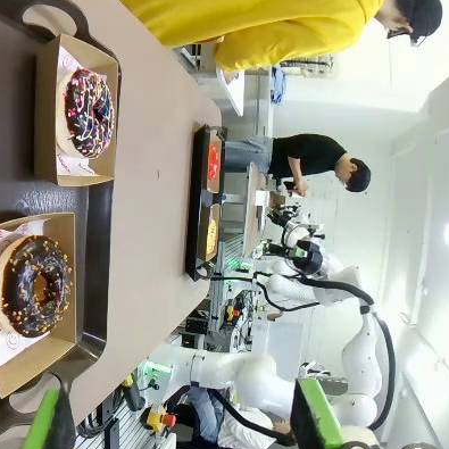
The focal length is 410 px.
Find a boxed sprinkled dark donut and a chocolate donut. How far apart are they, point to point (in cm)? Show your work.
Boxed sprinkled dark donut: pixel (77, 76), depth ≈ 37.7 cm
Chocolate donut: pixel (34, 258), depth ≈ 34.1 cm
Offset across the image ≈ 18.4 cm
Depth offset = 37.7 - 34.1 = 3.6 cm
Straight-line distance = √(offset across the image² + depth offset²) = √(18.4² + 3.6²) = 18.7 cm
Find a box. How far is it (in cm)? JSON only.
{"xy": [6, 377], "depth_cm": 32.8}
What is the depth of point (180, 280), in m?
0.943
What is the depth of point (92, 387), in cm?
56.0
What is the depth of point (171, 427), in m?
1.456
